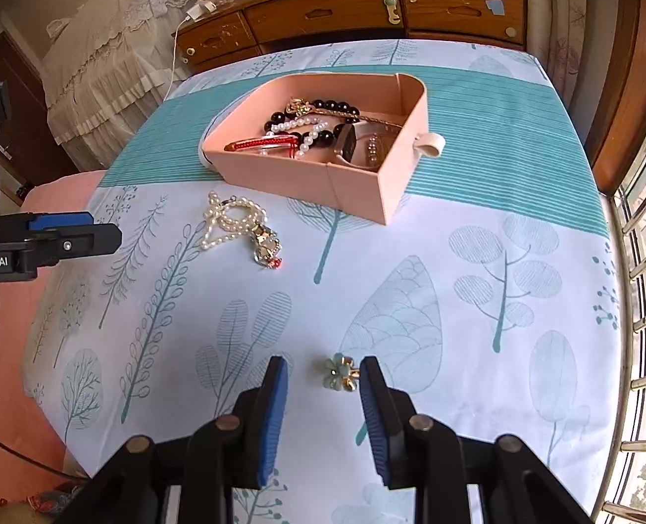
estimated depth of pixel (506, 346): 0.146 metres
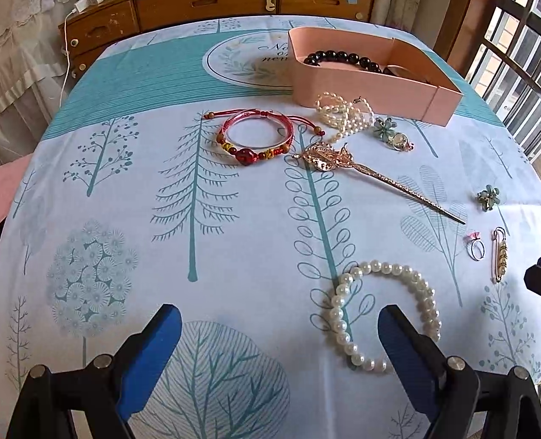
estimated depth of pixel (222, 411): 0.112 metres
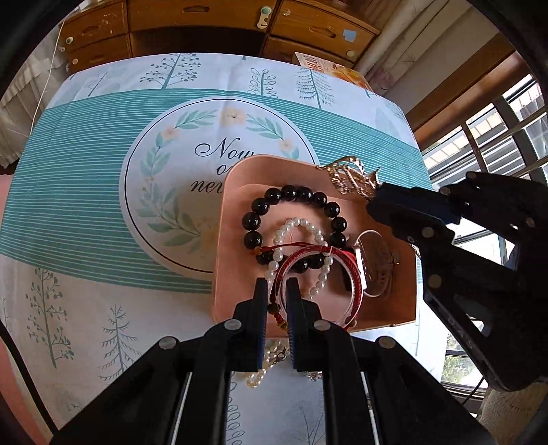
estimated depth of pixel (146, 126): 0.176 metres
